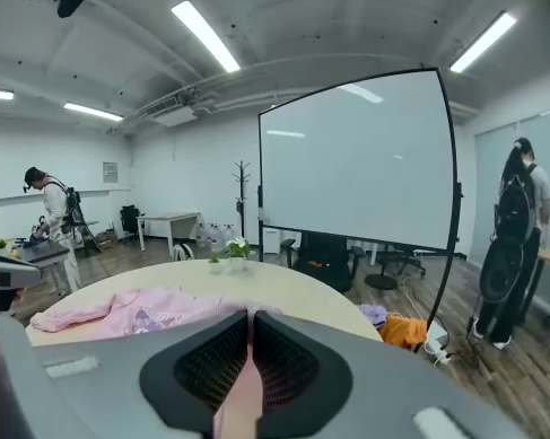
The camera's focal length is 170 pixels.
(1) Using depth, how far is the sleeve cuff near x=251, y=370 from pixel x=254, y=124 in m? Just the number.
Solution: 3.59
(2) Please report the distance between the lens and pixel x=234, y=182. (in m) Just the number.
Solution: 3.26
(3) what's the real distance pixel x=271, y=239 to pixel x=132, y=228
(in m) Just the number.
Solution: 3.78
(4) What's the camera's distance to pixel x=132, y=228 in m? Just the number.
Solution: 3.67
